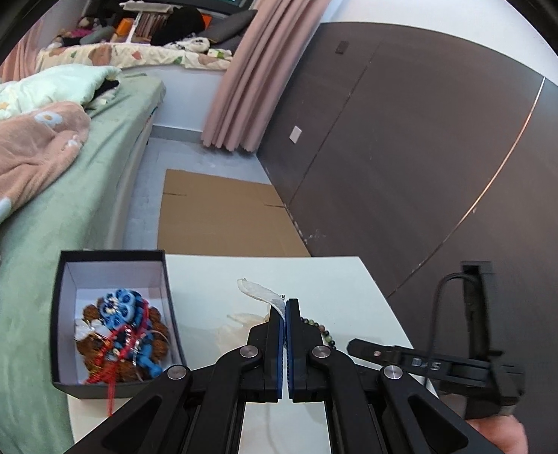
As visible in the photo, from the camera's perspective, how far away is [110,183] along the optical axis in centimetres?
37.0

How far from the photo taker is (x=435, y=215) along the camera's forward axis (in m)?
0.577

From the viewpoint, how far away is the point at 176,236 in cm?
84.6

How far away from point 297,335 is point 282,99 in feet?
5.444

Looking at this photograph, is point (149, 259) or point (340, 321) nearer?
point (149, 259)

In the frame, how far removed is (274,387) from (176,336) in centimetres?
10.8

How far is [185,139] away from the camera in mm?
1480

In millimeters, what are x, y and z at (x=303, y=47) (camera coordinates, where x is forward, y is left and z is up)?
(1191, -152, 1190)

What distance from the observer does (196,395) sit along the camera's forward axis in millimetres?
56

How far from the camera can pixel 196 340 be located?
0.631 ft

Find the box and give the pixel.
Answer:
(111, 319)

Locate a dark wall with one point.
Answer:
(413, 153)

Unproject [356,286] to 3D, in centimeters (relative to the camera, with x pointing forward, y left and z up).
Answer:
(34.7, -12.3, -9.3)

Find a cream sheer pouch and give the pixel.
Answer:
(260,294)

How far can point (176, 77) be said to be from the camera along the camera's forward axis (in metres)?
1.159

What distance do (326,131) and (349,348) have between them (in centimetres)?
105.3

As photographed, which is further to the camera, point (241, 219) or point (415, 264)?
point (241, 219)

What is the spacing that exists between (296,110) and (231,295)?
1.319 meters

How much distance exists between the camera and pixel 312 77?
1.171 m

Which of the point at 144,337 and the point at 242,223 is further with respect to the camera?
the point at 242,223
